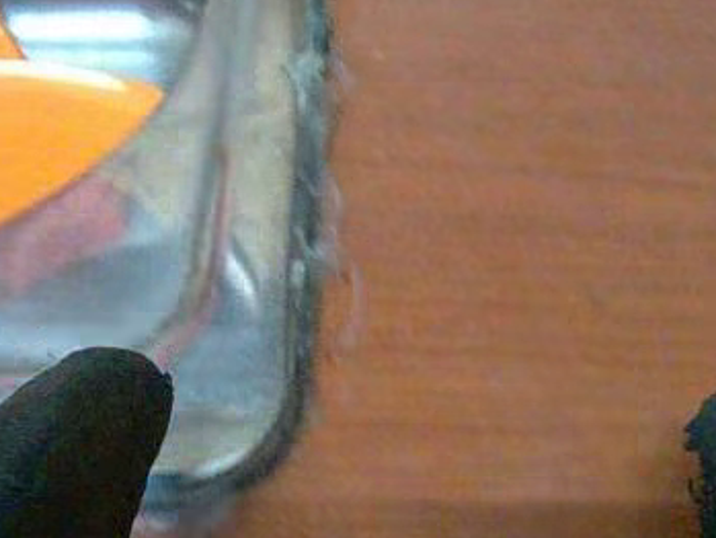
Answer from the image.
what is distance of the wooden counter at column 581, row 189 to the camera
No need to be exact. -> 0.16 m
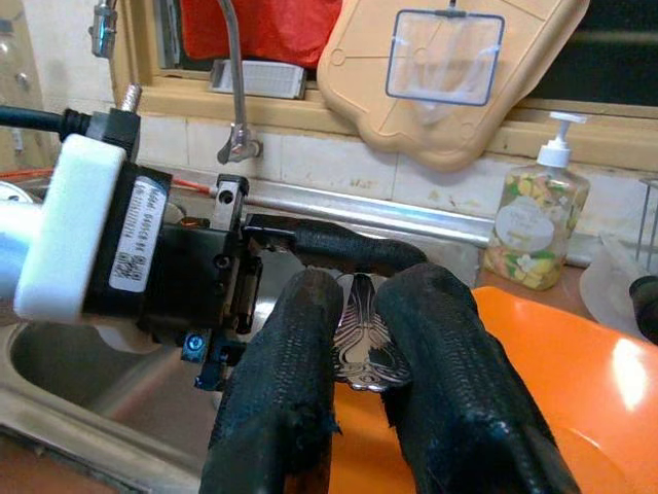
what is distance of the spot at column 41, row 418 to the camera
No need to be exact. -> 0.24 m
